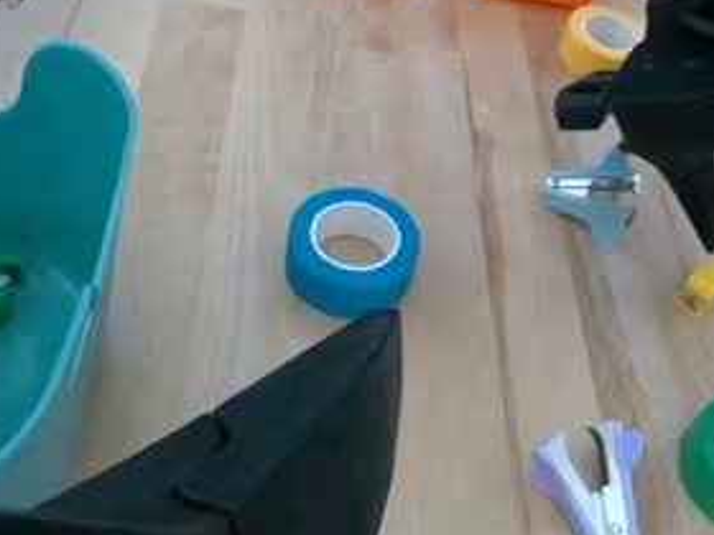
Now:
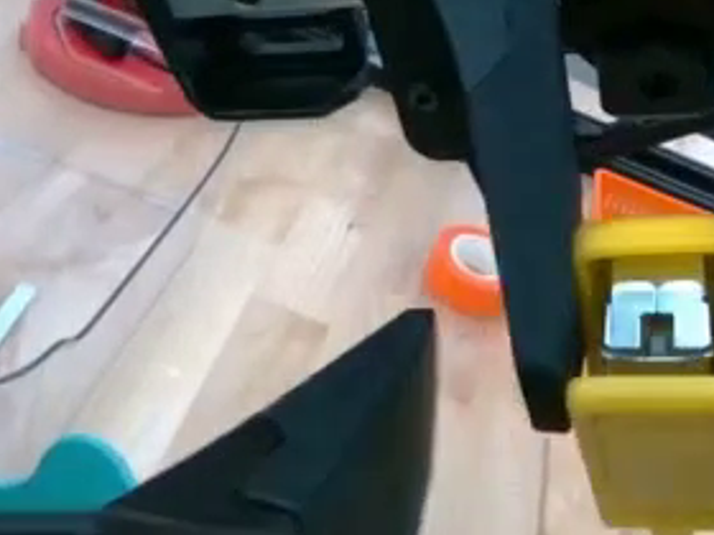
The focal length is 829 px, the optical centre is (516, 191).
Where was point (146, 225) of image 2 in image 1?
out of view
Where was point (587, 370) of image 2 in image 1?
moved
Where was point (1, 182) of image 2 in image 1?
out of view
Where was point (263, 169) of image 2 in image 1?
out of view
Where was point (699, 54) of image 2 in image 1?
out of view
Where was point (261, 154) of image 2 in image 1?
out of view
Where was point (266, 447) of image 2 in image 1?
on the gripper
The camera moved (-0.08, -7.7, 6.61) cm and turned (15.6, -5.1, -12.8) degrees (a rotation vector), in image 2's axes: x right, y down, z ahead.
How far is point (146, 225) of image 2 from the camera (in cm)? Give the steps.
Same point in image 1: out of view, so can't triangulate
Depth ≈ 48.1 cm
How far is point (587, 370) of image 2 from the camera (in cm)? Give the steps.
Same point in image 1: it moved, so can't triangulate
Depth ≈ 8.0 cm
